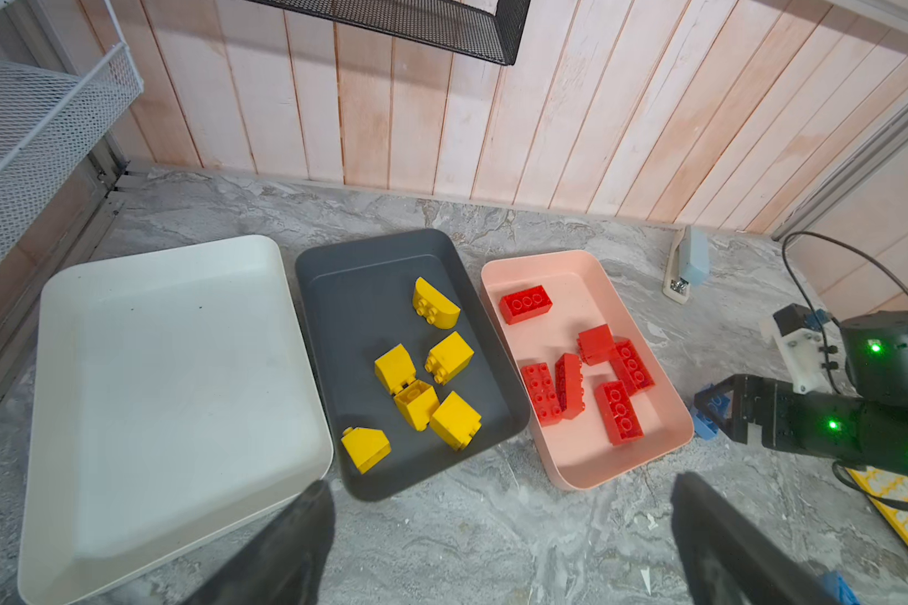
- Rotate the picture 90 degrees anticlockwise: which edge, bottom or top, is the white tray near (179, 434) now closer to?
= bottom
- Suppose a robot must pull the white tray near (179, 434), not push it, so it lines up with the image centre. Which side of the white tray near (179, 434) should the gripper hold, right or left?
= right
